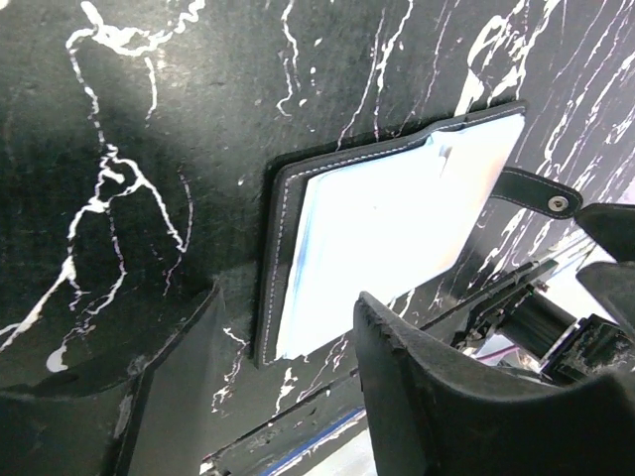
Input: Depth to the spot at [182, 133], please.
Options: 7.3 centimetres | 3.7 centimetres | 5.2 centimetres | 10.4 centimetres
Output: 10.4 centimetres
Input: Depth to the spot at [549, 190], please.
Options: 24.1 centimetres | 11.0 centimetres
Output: 24.1 centimetres
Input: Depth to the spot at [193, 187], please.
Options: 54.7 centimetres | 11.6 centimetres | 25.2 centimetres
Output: 11.6 centimetres
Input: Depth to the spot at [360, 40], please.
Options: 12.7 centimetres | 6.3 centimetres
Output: 12.7 centimetres
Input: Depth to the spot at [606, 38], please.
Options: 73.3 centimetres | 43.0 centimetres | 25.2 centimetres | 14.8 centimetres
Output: 25.2 centimetres
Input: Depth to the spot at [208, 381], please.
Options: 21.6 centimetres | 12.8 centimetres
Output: 12.8 centimetres
